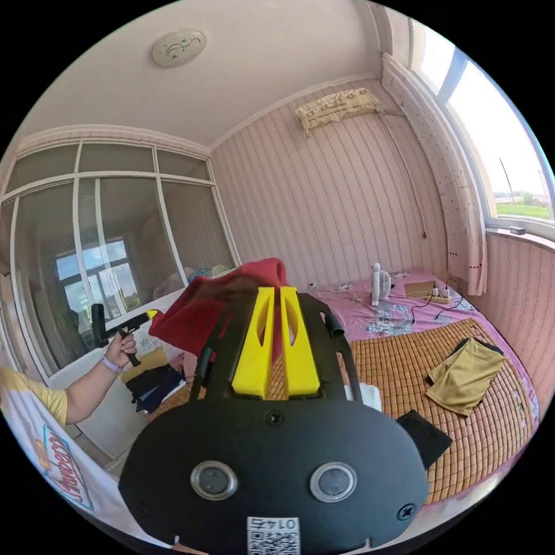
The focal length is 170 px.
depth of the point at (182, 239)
159.8 cm
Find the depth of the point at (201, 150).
178.4 cm
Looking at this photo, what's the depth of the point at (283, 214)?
181.5 cm
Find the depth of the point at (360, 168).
133.8 cm
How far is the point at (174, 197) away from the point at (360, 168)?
196.8 cm
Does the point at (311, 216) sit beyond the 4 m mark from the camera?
no
